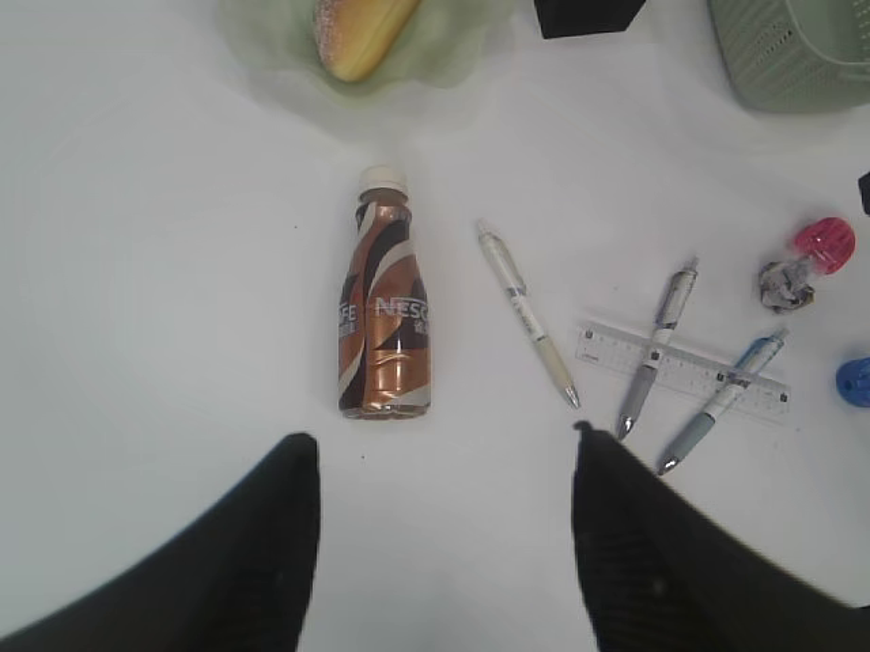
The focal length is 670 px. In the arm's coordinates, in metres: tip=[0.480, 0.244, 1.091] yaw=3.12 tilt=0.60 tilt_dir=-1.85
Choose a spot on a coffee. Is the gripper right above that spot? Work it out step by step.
Coffee: pixel (384, 319)
Where the gripper would land: (355, 456)
Gap right in the picture ~ 0.011 m
Gap up in the picture ~ 0.080 m
Picture right, in the arm's axes = (cos(yaw), sin(yaw)) = (cos(3.12), sin(3.12)) = (-1.000, 0.022)
Picture up, in the arm's axes = (-sin(yaw), cos(yaw)) = (-0.022, -1.000)
Move = gap right * picture right + gap up * picture up = 0.011 * (-1.000, 0.022) + 0.080 * (-0.022, -1.000) = (-0.013, -0.080) m
Goal = tip + move = (0.480, 0.244) + (-0.013, -0.080) = (0.467, 0.164) m
Length of the move = sqrt((-0.013)**2 + (-0.080)**2) = 0.081 m
Lined up (within 0.02 m)? 0.081 >= 0.02, so no
